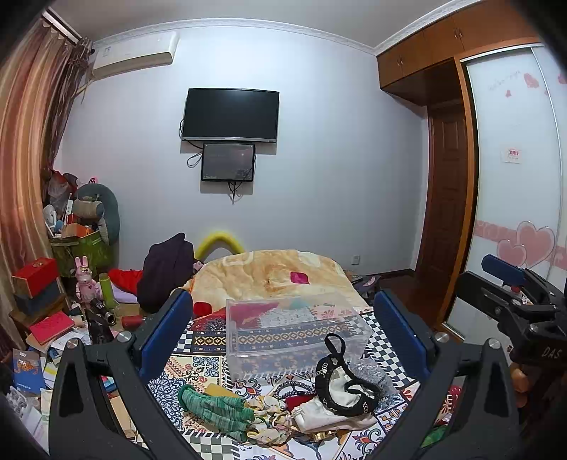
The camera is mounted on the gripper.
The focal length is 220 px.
I want to know how far the point at <391, 283> is from the camera.
(A) 2.11 m
(B) 4.22 m
Answer: (A) 2.11 m
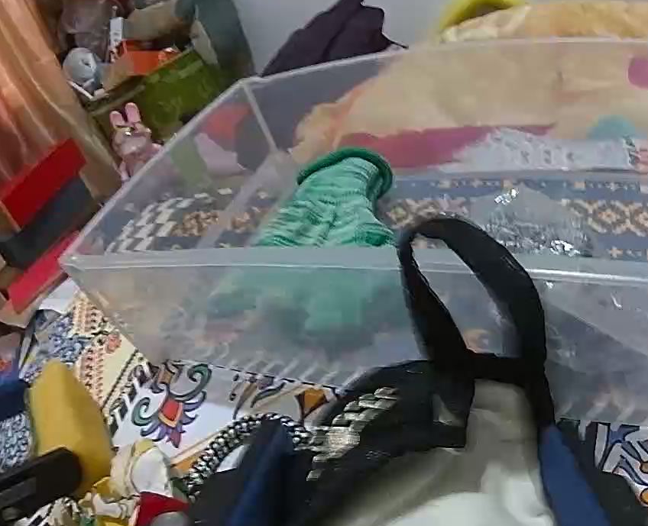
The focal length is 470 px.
I want to know how far the point at <137, 227> is from the camera.
(A) 0.06 m
(B) 0.22 m
(C) 0.12 m
Answer: (B) 0.22 m
